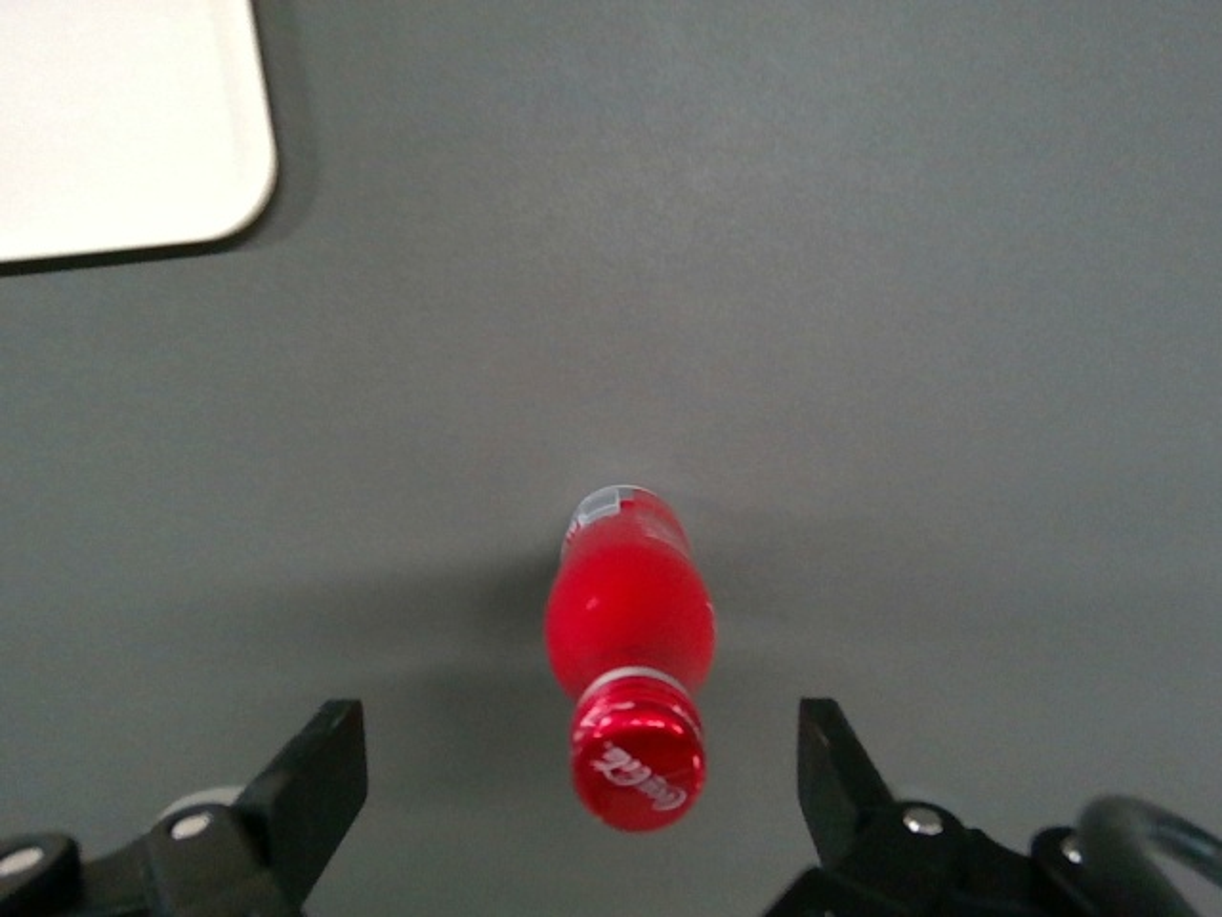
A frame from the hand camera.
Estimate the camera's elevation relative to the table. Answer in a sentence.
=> The camera is 12.2 inches above the table.
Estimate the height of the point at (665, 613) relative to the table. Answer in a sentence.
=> Measured up from the table, the point at (665, 613) is at 5.3 inches.
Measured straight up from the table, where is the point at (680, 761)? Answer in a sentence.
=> Measured up from the table, the point at (680, 761) is at 7.2 inches.
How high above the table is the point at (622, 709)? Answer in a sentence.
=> Relative to the table, the height of the point at (622, 709) is 7.1 inches.
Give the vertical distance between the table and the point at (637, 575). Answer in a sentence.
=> Relative to the table, the height of the point at (637, 575) is 4.8 inches.
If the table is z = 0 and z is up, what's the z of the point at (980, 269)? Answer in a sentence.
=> Measured up from the table, the point at (980, 269) is at 0.0 inches.
